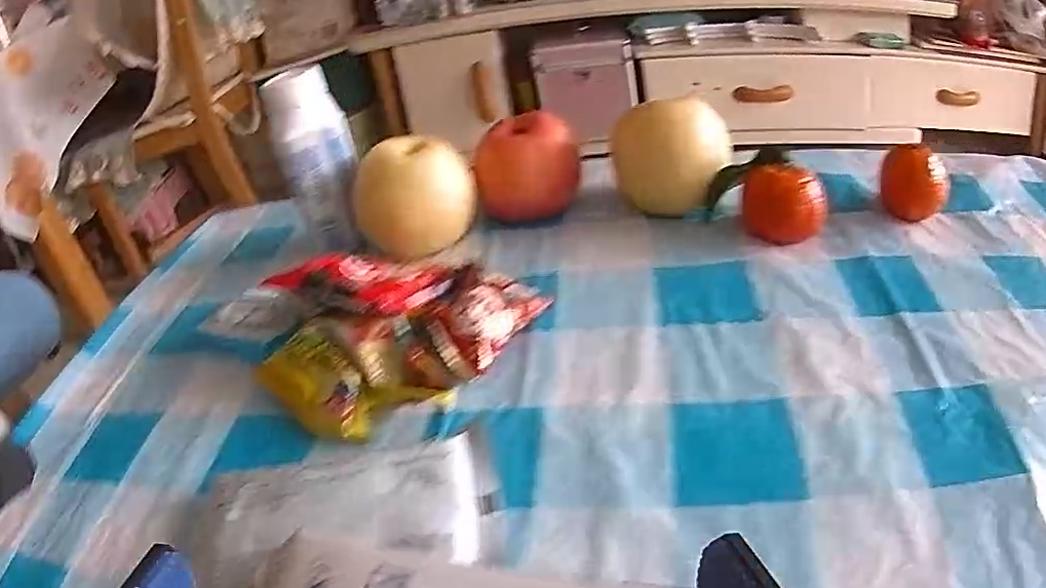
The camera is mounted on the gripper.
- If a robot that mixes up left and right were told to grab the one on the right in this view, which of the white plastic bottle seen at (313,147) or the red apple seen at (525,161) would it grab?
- the white plastic bottle
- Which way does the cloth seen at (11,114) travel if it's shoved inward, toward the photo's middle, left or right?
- right
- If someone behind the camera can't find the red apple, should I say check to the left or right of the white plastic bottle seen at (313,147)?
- right
